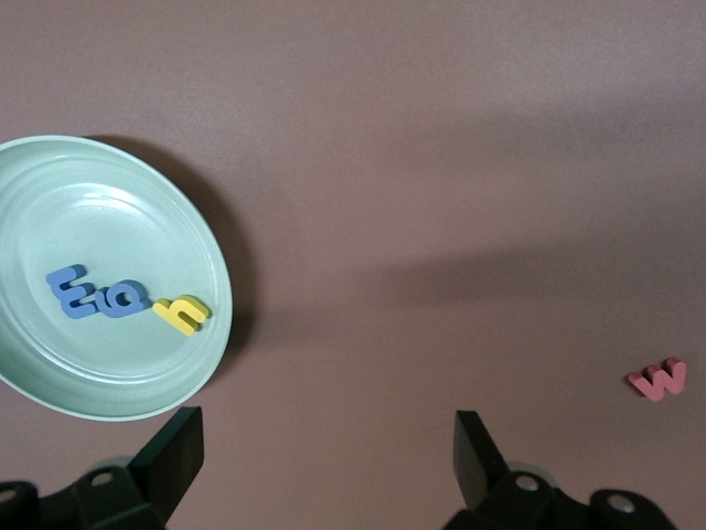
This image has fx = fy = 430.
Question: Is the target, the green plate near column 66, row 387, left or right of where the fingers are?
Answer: left

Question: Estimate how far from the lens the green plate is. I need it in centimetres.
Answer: around 31.6 cm

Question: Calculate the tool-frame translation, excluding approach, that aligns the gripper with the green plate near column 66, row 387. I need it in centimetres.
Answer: 20.6 cm to the left / 3.8 cm down

